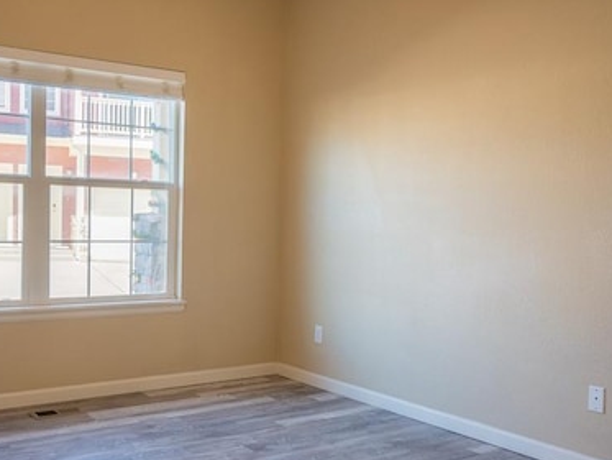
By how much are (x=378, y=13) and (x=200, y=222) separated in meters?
1.75

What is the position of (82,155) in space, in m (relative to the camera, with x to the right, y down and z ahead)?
(-1.38, -0.46, 4.31)

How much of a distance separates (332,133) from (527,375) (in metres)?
2.02

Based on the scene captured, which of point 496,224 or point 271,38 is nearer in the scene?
point 496,224

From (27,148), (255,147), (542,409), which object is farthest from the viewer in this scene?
(255,147)

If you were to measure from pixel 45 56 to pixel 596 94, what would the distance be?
2950 mm

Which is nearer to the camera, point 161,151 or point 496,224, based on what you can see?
point 496,224

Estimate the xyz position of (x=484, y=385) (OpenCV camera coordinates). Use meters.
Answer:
(0.94, 0.82, 3.74)

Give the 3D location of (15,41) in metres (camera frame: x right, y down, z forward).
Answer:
(-1.66, -1.07, 3.96)

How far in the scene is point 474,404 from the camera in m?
3.79

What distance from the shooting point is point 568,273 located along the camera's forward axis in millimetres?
3380

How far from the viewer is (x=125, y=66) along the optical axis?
4.36m

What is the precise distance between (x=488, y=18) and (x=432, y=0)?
43 centimetres

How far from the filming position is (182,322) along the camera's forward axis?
469 centimetres

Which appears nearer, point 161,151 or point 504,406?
point 504,406

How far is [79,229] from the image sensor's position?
4.31 m

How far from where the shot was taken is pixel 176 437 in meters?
3.57

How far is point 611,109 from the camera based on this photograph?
3.23 meters

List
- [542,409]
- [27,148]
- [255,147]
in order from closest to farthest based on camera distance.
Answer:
[542,409]
[27,148]
[255,147]

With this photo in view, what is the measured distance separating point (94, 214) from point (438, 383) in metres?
2.32

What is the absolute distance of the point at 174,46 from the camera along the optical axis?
4.59 m

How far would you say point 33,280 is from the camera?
13.5ft

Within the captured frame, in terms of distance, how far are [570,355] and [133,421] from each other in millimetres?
2280
